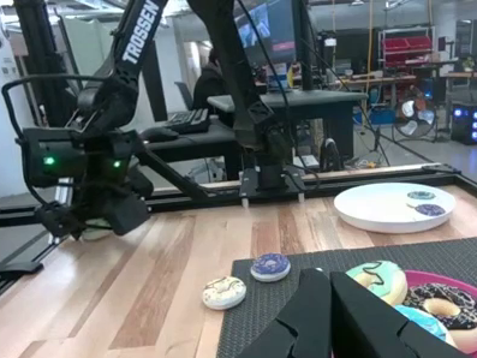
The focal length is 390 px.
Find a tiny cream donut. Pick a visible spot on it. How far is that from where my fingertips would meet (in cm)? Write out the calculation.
Where the fingertips would meet: pixel (329, 286), depth ≈ 10.9 cm
Tiny cream donut: pixel (224, 293), depth ≈ 42.8 cm
Forward = object depth − fingertip depth = 42.8 − 10.9 = 31.9 cm
Right of the fingertips ≈ -8.4 cm
Down from the fingertips ≈ 6.3 cm
Total distance = √(forward² + right² + down²) = √(31.9² + (-8.4)² + 6.3²) = 33.6 cm
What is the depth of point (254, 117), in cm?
67.8
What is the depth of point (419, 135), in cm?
383.4
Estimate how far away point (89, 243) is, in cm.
63.2
